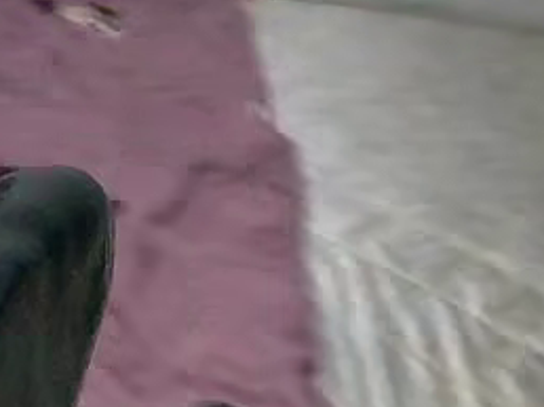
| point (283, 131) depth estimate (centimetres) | 105.4 |
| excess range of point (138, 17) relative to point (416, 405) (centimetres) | 57.2 |
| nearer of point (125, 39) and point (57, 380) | point (57, 380) |
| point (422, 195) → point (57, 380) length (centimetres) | 89.7 |
